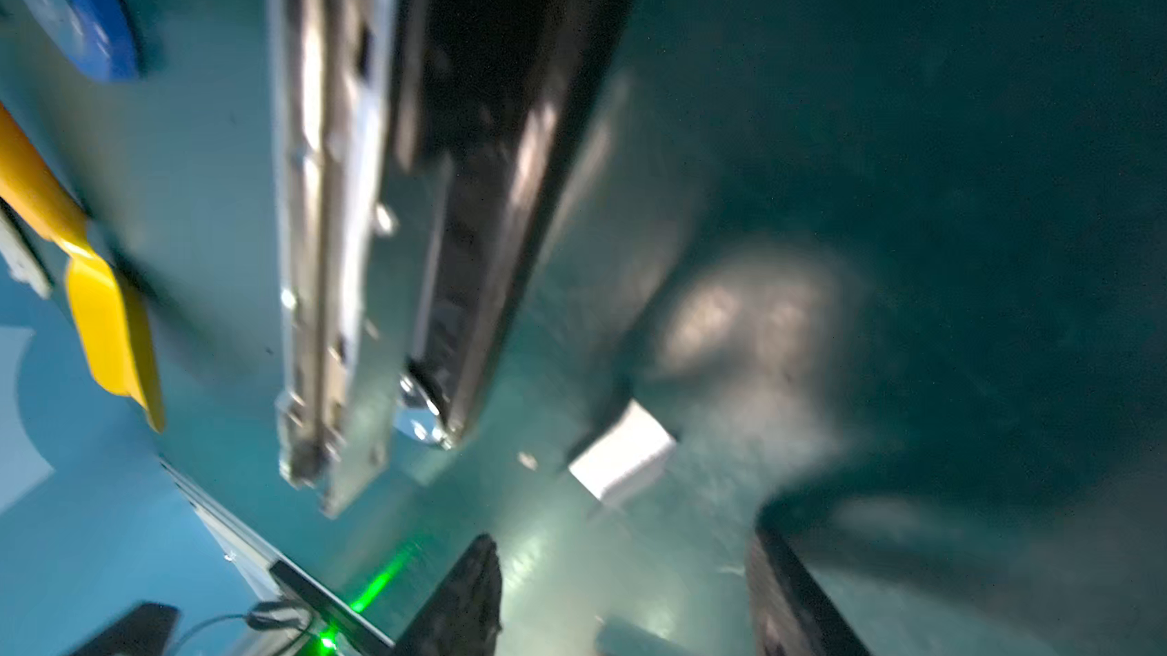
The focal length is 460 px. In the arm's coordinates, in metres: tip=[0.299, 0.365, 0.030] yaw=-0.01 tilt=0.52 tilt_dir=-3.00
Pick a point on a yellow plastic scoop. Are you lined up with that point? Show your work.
Yellow plastic scoop: pixel (107, 317)
Spot straight below the gripper: (644, 491)
Error right in the picture ≈ -0.290 m
Error up in the picture ≈ -0.042 m (as if seen from straight overhead; perspective puts the point's pixel above the landing spot)
Picture right, in the arm's axes = (cos(yaw), sin(yaw)) = (cos(-0.01), sin(-0.01)) = (1.000, -0.010)
Picture up, in the arm's axes = (-sin(yaw), cos(yaw)) = (0.010, 1.000)
Move = error right × picture right + error up × picture up = -0.290 × (1.000, -0.010) + (-0.042) × (0.010, 1.000) = (-0.290, -0.039) m
Target = tip + move = (0.299, 0.365) + (-0.290, -0.039) = (0.009, 0.326) m
Length of the move = √((-0.290)² + (-0.039)²) = 0.293 m
Lined up (within 0.02 m)? 0.293 ≥ 0.02, so no
